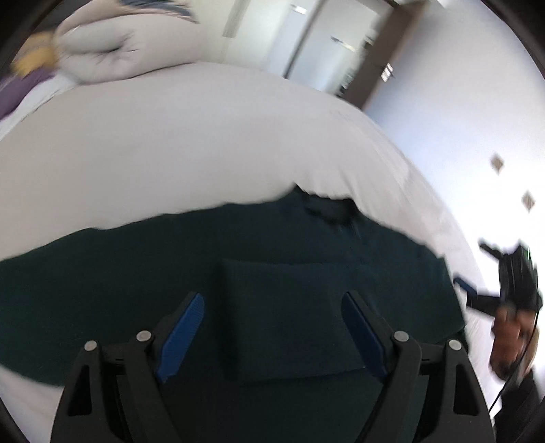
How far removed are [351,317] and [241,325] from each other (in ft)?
0.29

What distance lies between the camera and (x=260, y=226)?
0.22 meters

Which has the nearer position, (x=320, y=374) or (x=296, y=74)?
(x=320, y=374)

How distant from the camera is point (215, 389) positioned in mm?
107

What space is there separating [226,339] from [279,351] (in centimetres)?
4.2

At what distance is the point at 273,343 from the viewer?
0.14 meters

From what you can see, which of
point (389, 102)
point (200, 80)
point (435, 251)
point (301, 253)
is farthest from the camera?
point (389, 102)

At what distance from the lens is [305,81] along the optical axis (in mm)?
2458

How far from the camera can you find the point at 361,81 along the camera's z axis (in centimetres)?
178.9

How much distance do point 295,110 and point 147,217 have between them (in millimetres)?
543

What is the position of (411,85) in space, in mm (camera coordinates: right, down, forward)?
(1222, -1225, 1252)

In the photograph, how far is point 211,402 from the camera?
0.10 m

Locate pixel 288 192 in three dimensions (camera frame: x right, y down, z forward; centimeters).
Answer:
(2.1, -3.9, 27.3)

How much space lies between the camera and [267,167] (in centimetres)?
31.5

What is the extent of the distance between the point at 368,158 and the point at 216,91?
471mm

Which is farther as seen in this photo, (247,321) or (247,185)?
(247,185)

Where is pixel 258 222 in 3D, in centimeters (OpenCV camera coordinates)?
(-1.4, 0.1, 22.0)

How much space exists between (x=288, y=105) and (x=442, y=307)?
65.3 cm

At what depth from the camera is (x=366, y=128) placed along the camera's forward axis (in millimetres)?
767

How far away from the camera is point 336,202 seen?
0.29m

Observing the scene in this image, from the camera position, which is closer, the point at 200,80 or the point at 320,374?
the point at 320,374

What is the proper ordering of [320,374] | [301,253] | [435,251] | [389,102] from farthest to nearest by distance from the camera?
[389,102] > [435,251] > [301,253] > [320,374]

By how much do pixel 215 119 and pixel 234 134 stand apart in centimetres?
7.3
